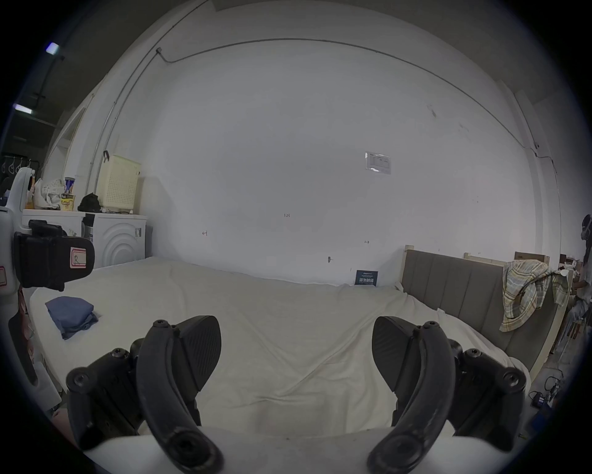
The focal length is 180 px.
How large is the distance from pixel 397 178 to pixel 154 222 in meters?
2.18

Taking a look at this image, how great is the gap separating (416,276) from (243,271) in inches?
48.43

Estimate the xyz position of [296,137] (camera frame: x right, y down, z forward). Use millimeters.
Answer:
(7, -786, 1239)

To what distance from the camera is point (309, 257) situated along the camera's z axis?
1.26 metres

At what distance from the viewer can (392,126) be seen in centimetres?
120.8

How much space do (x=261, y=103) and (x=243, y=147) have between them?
0.48 m

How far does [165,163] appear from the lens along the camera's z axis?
1282 mm

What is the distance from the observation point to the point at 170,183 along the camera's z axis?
1.28 meters

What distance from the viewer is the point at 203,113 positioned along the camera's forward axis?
4.119 ft

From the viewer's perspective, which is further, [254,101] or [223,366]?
[254,101]

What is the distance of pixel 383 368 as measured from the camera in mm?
75

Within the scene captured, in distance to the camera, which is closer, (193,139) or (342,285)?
(342,285)

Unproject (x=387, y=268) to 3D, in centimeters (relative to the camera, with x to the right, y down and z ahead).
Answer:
(71.2, 23.9, 123.8)

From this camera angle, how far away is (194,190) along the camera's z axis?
1277 mm

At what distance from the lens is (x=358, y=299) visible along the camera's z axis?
90.0cm

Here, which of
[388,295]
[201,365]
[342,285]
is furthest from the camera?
[342,285]

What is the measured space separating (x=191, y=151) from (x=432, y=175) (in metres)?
2.19

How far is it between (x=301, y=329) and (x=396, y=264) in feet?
3.39

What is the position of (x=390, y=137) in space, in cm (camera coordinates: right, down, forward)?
(81.7, -85.9, 121.3)

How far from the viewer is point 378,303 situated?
2.697ft

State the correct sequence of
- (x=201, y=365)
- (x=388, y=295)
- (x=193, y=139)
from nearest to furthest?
(x=201, y=365)
(x=388, y=295)
(x=193, y=139)

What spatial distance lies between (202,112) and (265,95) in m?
0.64

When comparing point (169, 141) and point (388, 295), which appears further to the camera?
point (169, 141)
